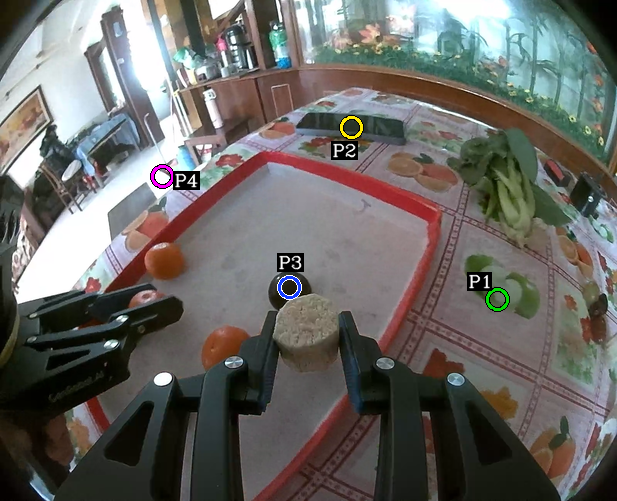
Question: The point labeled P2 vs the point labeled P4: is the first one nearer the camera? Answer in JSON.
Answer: {"estimate": true}

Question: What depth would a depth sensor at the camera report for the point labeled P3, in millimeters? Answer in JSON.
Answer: {"estimate_mm": 148}

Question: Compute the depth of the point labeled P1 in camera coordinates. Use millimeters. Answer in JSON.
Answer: {"estimate_mm": 141}

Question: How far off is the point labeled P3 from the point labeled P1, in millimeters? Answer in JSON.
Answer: {"estimate_mm": 163}

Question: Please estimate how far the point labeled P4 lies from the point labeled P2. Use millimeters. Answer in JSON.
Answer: {"estimate_mm": 2281}

